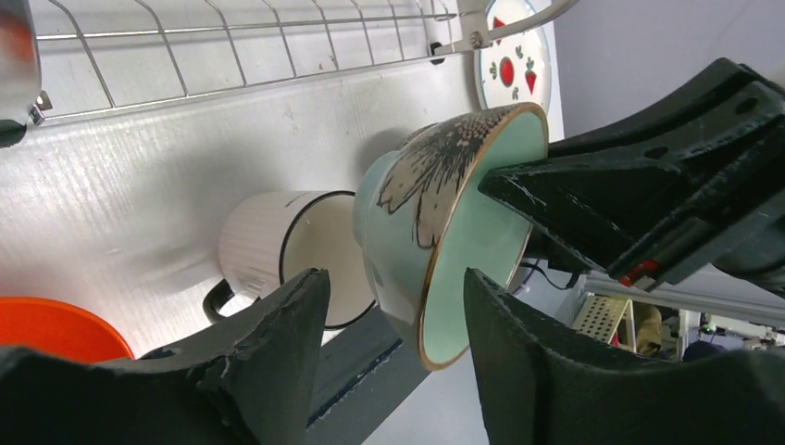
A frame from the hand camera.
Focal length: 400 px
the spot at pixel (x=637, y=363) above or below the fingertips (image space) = Below.
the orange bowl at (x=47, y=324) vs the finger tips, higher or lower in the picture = Lower.
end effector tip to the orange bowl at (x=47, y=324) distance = 18 cm.
